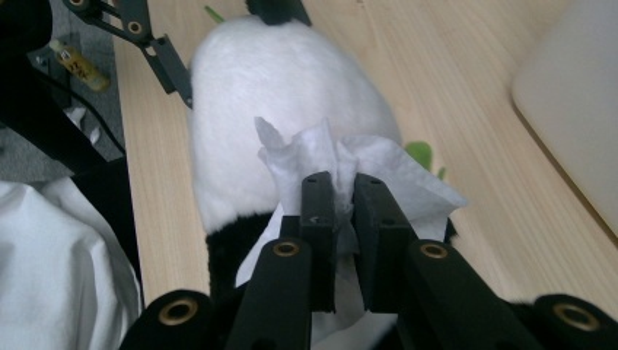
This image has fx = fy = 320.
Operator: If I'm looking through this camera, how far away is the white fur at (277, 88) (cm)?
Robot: Approximately 14.3 centimetres.
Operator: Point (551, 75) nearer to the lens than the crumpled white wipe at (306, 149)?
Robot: no
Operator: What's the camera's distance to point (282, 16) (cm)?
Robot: 15.7 centimetres.
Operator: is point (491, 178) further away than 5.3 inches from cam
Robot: yes
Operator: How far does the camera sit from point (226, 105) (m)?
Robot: Roughly 0.151 metres from the viewpoint.
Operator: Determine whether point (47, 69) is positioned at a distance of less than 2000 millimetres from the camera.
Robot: yes
